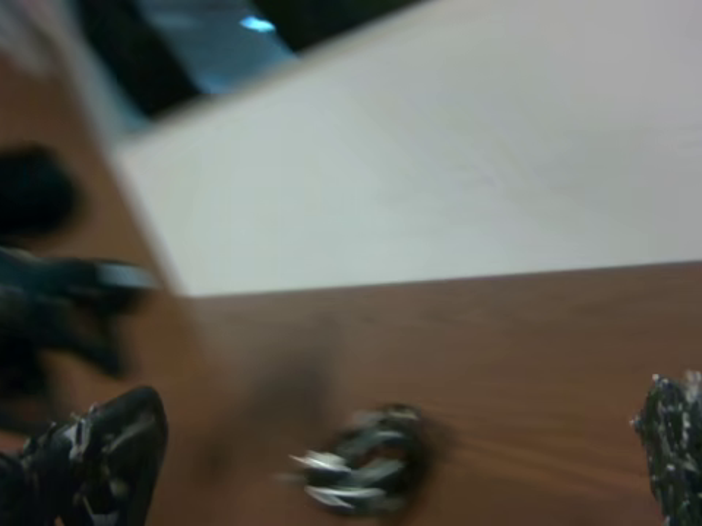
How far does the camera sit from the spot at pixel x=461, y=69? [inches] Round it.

22 in

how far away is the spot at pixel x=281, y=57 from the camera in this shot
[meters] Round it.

0.75 m

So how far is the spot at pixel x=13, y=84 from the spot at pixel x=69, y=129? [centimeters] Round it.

11 cm

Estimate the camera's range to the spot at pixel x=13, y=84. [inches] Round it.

36 in

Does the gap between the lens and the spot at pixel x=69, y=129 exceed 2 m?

no

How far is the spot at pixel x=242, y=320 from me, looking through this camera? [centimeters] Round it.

82 cm

